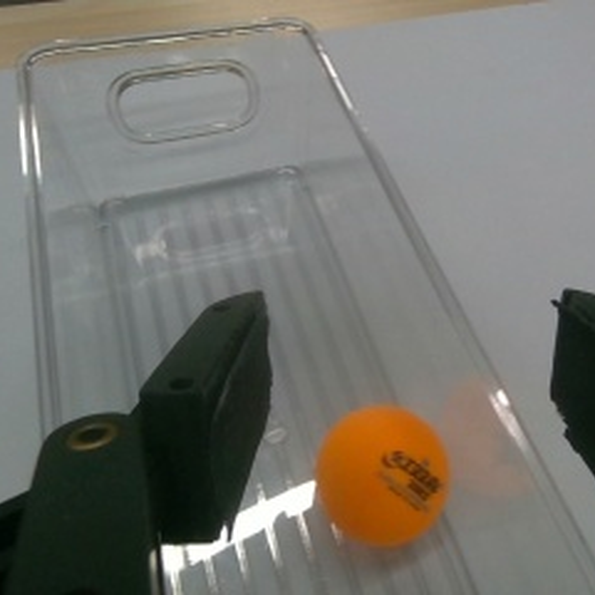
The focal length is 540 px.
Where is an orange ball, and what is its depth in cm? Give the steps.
Pixel: (383, 472)
Edges: (381, 405), (381, 544)
Span in the image = 544 − 405 = 139 px
True span ≈ 3.8 cm
Depth = focal length × true span / span in the image = 540 × 3.8 / 139 = 14.8 cm
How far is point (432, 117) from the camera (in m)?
0.287
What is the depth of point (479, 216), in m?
0.254
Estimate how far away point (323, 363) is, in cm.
20.7
